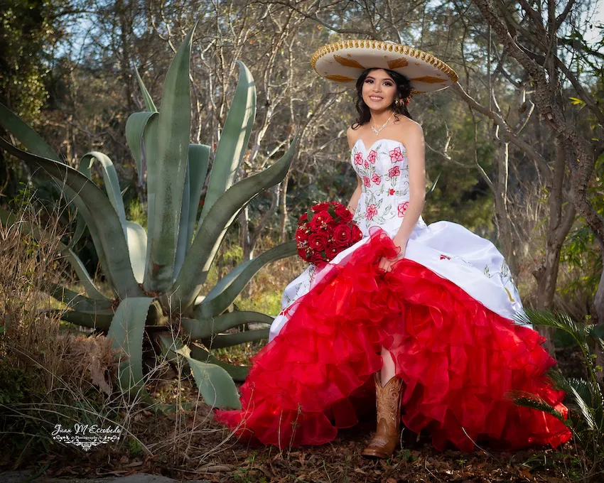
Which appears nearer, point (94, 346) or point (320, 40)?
point (94, 346)

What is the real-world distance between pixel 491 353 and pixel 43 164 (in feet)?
7.86

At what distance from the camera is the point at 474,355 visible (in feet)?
8.70

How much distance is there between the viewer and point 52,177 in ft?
11.1

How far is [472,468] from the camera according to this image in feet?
8.55

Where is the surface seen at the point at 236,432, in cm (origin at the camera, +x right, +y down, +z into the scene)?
(-31, 89, 288)

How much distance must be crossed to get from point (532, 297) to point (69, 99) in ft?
27.2

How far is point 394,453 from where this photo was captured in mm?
2789

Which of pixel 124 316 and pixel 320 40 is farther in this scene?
pixel 320 40

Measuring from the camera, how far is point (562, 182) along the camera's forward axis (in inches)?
144

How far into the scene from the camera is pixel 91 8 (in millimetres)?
8641

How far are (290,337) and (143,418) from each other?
0.93 m

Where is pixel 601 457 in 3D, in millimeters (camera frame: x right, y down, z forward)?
(1120, 809, 2322)

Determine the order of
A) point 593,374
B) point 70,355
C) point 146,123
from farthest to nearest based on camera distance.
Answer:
point 146,123, point 70,355, point 593,374

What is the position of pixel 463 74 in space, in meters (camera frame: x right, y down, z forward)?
(2.11, -2.18, 8.12)

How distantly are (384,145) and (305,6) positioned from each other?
3363 mm

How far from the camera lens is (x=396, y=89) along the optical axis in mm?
3242

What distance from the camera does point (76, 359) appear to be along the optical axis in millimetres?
2977

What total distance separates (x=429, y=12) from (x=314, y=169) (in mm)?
5471

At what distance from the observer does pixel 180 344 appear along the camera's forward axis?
360cm

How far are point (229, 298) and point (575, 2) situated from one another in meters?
2.52

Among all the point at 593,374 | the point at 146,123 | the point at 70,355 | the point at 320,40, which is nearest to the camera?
the point at 593,374

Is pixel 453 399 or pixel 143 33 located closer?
pixel 453 399
